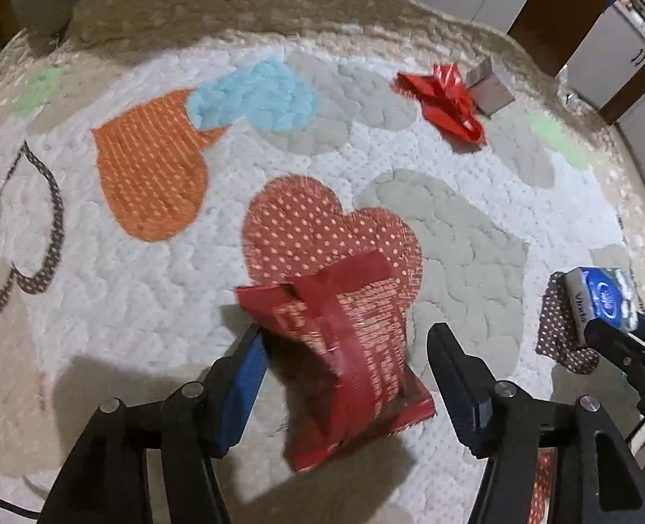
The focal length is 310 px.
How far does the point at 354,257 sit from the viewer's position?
0.410ft

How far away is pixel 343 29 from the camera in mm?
218

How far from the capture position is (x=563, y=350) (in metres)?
0.148

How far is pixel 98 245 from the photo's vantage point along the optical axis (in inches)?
5.22

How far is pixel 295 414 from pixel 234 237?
0.086 m

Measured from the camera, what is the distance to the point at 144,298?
0.418 feet

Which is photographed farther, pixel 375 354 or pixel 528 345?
pixel 528 345

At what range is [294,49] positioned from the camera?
0.697ft

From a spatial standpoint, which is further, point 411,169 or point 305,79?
point 305,79

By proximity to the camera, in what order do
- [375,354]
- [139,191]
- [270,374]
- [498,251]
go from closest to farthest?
1. [375,354]
2. [270,374]
3. [139,191]
4. [498,251]

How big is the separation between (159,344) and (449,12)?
67.46 inches

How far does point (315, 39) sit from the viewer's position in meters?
0.221

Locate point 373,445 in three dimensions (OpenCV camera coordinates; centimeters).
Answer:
(2.1, 8.2, 11.7)

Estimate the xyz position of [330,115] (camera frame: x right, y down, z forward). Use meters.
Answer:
(0.004, -0.094, 0.181)

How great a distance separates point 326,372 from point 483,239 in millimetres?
129

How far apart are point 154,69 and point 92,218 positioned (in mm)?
144

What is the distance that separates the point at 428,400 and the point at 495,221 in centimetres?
12.3

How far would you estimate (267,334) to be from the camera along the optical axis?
12.3 centimetres

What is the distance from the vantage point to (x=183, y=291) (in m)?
0.131

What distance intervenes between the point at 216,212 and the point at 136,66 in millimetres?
187

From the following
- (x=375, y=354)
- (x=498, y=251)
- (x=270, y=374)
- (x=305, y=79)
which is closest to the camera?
(x=375, y=354)

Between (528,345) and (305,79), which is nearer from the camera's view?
(528,345)

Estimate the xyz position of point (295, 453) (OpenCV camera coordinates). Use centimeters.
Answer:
(-1.3, 8.0, 10.9)
